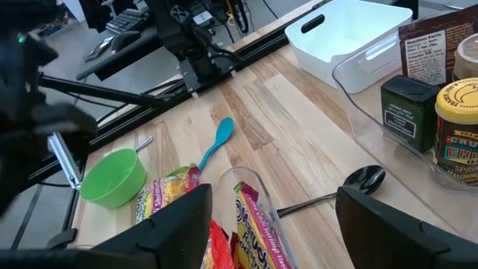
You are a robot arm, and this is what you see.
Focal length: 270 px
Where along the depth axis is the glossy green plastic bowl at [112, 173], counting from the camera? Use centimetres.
53.0 centimeters

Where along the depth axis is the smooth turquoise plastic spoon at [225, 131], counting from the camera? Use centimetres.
51.9 centimeters

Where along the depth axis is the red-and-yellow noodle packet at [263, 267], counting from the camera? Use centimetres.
21.8 centimeters

